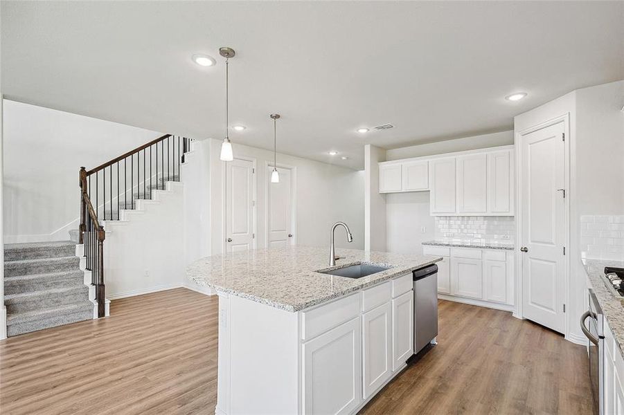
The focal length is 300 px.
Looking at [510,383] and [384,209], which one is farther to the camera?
[384,209]

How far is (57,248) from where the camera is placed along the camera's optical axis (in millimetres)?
4277

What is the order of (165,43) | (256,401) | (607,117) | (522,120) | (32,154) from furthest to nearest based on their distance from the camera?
(32,154) > (522,120) > (607,117) > (165,43) > (256,401)

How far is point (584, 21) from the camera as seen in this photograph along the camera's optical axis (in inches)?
76.3

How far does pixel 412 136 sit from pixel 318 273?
3526 millimetres

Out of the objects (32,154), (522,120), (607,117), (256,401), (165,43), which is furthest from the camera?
(32,154)

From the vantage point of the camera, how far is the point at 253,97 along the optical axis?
127 inches

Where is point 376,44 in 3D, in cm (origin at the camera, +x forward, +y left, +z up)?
(221, -47, 120)

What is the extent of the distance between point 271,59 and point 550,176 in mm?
3239

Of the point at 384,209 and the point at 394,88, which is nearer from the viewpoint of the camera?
the point at 394,88

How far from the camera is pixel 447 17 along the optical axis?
190cm

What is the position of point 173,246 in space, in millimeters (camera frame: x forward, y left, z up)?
(5461, 2529, -715)

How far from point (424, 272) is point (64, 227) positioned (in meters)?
5.73

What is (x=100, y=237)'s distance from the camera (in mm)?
3959

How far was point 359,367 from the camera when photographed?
76.4 inches

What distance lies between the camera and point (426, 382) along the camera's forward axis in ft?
7.77

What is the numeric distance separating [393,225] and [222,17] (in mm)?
4676

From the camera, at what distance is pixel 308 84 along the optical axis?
2.92m

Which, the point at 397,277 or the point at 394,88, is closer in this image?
the point at 397,277

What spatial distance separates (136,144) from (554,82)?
6656 mm

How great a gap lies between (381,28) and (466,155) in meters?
3.19

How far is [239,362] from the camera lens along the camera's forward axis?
1.78 meters

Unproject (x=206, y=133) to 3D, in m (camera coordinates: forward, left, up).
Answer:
(4.64, 1.63, 1.16)
